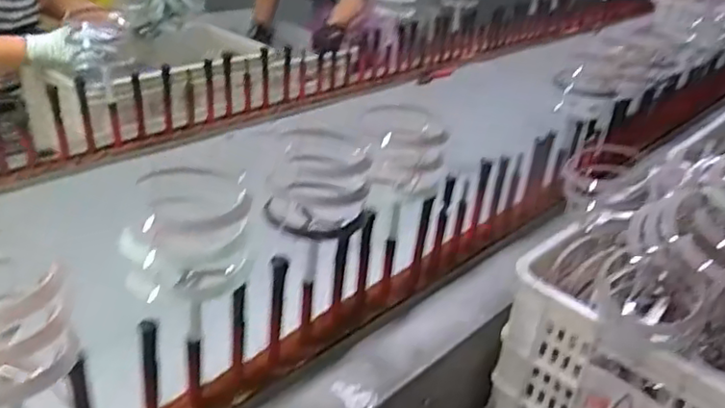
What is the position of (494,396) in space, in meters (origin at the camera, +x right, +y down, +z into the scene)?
(0.196, 0.286, 0.930)

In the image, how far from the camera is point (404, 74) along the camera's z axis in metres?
1.868

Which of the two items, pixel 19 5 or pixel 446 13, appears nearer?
pixel 19 5

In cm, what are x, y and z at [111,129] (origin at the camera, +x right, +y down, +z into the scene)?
(-50.3, -14.9, 125.4)

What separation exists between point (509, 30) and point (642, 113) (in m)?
0.911

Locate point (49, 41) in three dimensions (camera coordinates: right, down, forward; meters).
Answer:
(-0.649, -0.336, 1.299)

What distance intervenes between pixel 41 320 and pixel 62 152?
851mm

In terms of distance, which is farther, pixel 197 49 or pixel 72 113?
pixel 197 49

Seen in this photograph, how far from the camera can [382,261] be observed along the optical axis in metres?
0.855

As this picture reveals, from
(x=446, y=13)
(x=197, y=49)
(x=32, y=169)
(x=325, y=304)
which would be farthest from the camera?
(x=446, y=13)

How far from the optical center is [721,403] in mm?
671

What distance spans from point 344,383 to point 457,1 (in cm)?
155.9

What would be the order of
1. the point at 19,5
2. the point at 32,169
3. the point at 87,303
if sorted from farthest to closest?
the point at 19,5, the point at 32,169, the point at 87,303

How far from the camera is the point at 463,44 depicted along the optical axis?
2.126 m

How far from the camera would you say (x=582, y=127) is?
3.987 feet

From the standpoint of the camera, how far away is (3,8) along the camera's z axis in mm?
1424

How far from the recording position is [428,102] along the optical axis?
1.832 metres

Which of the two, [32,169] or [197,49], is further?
[197,49]

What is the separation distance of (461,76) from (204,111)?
0.942m

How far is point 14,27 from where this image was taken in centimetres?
144.6

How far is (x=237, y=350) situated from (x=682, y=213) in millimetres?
552

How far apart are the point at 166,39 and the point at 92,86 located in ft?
1.806

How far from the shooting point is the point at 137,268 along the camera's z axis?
0.547m
